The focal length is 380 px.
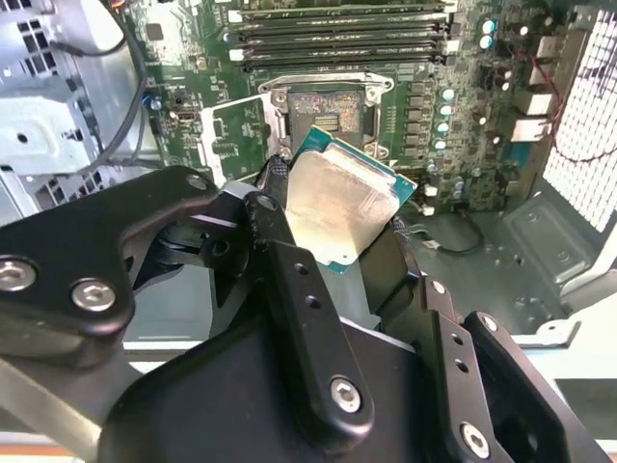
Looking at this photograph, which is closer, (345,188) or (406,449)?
(406,449)

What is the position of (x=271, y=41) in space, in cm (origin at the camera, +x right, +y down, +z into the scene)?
(-2.5, -13.3, 27.0)

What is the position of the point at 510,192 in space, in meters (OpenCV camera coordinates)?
(0.167, -0.031, 0.311)

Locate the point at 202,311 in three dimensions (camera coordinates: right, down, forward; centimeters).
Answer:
(-7.2, 5.6, 26.4)

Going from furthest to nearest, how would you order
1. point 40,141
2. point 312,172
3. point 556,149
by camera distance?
1. point 556,149
2. point 40,141
3. point 312,172

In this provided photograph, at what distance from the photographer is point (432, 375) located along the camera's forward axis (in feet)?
0.26

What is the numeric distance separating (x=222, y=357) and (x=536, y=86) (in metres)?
0.30

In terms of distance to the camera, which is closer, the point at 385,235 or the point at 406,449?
the point at 406,449

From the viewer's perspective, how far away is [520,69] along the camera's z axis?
0.897 feet

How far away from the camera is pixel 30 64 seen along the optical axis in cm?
26.3

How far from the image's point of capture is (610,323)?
0.737 ft

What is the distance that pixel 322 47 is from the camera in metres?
0.27

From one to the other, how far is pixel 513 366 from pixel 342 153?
83 millimetres

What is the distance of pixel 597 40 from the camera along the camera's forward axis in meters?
0.23

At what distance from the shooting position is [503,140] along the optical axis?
1.018 ft

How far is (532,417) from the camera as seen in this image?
0.288 feet

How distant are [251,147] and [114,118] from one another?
11.9 cm

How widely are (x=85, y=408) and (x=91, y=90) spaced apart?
0.32 m

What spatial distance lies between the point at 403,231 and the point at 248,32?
0.20m

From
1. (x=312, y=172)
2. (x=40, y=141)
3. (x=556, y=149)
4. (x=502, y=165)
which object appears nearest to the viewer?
(x=312, y=172)

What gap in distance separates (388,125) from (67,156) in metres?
0.23

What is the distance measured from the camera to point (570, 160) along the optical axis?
0.26m

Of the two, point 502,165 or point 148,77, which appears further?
point 502,165
